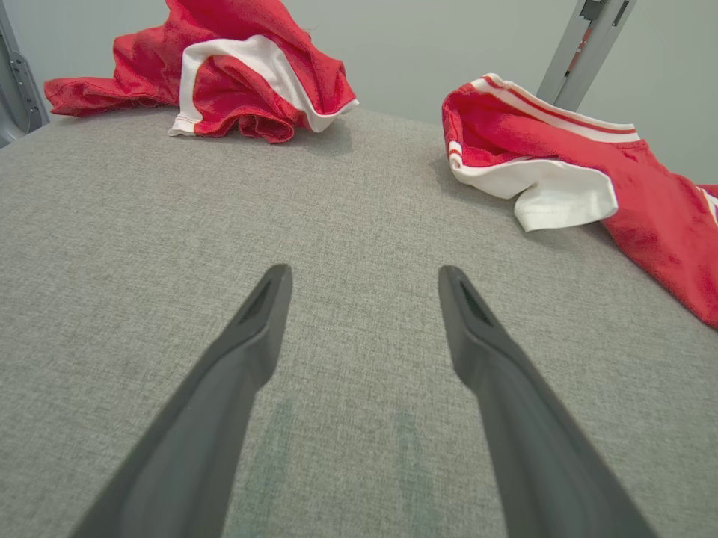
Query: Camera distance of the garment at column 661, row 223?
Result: The depth is 23.0 cm.
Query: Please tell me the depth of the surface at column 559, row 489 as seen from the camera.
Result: I'd estimate 5.4 cm.
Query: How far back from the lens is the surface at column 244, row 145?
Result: Depth: 27.2 cm.
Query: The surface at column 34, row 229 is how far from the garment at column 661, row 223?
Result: I get 37.4 cm.
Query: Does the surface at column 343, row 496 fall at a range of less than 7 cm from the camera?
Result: nope
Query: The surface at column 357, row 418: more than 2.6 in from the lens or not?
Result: yep
